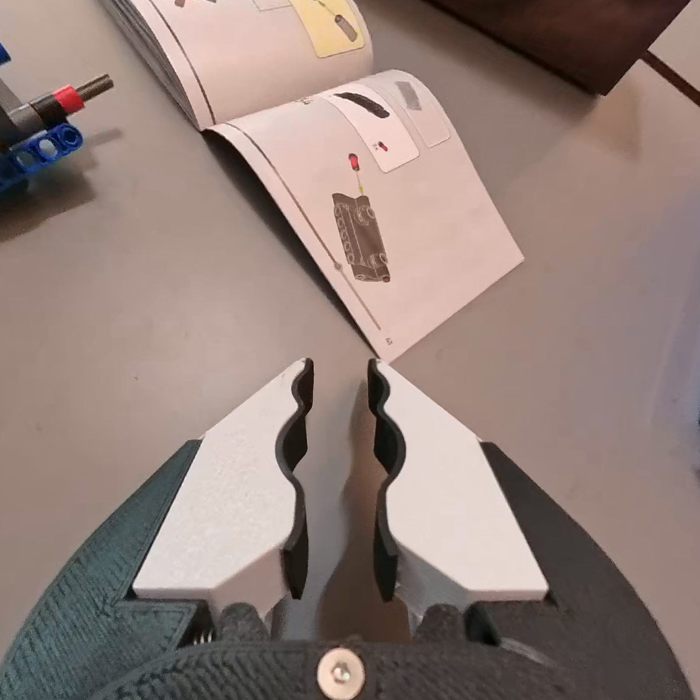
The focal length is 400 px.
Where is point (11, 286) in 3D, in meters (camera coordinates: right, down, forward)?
(-0.116, -0.020, 0.137)

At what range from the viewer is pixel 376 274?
0.585 feet

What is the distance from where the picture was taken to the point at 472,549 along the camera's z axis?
0.066 metres

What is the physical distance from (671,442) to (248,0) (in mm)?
289

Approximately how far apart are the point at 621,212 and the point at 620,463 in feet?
0.516

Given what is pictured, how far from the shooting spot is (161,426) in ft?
0.435

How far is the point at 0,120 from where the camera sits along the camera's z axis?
127 mm

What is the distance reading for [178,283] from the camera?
0.510 ft

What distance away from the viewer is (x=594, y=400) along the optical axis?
19.3 centimetres

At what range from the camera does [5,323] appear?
0.131 metres

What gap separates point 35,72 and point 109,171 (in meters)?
0.053

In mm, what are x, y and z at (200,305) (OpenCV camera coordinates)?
(-58, -15, 154)

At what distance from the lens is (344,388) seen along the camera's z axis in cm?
15.8

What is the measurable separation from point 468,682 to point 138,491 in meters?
0.066

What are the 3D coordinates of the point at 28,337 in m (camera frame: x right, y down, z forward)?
(-0.108, -0.003, 0.132)

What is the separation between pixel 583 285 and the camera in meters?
0.222

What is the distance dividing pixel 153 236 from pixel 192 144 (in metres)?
0.050
